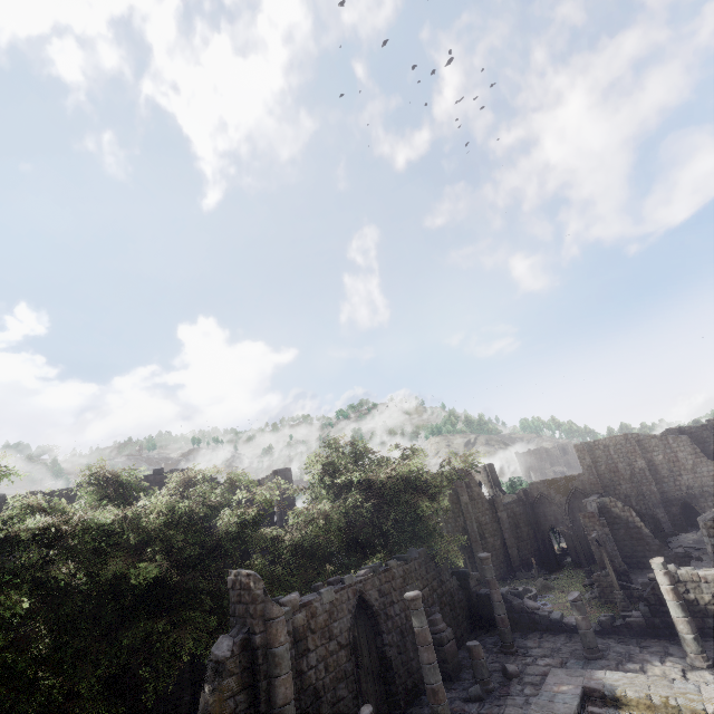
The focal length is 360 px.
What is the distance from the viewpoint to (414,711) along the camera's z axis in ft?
43.1

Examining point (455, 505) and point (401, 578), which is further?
point (455, 505)

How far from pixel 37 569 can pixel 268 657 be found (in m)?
6.83

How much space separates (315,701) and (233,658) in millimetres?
3472

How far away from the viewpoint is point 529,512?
45312mm

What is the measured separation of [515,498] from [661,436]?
706 inches

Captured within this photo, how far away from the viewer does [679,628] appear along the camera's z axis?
13.1 m

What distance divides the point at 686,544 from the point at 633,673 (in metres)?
27.7

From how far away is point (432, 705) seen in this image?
11.3m

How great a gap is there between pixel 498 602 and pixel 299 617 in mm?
10601

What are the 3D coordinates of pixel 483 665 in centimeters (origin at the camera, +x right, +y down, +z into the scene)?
(490, 1195, 1383)

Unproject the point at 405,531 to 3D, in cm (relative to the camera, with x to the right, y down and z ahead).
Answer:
(271, 975, 1994)

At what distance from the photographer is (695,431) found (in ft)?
150

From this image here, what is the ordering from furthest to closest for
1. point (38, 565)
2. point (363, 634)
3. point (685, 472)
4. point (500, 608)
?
1. point (685, 472)
2. point (500, 608)
3. point (363, 634)
4. point (38, 565)

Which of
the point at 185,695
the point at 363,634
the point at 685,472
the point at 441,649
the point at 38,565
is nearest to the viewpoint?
the point at 38,565

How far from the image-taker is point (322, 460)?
1920 cm

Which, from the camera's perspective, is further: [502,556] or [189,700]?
[502,556]

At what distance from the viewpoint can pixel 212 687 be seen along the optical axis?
930 cm

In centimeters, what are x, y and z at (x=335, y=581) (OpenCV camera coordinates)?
(-85, 878, 1394)

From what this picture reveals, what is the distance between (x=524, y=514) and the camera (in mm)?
45344

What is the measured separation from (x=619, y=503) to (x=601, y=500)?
4.58ft

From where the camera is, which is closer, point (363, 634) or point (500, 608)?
point (363, 634)

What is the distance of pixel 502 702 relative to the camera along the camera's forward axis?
1268 centimetres
